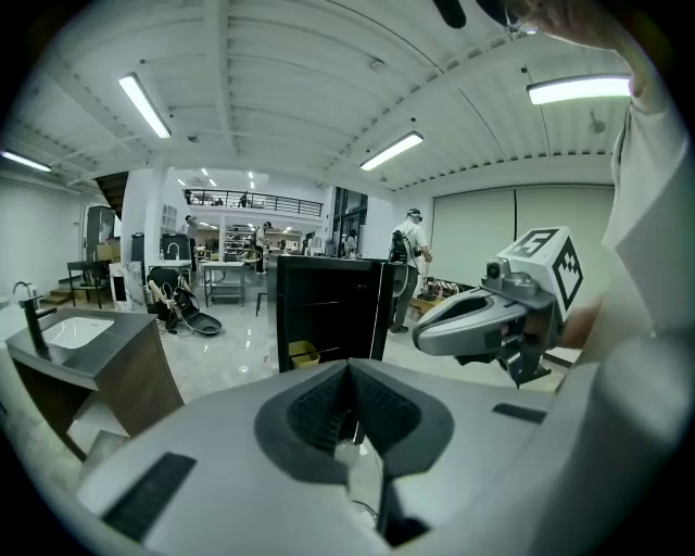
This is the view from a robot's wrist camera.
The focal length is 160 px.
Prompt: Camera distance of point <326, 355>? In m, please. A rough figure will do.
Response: 0.7

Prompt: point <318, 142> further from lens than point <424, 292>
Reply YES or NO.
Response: NO

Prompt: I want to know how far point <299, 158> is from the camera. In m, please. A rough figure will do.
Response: 2.8

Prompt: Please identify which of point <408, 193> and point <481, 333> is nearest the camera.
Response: point <481, 333>

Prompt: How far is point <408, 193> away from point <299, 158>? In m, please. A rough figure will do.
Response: 2.7

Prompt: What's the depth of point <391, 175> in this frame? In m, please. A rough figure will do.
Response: 3.3

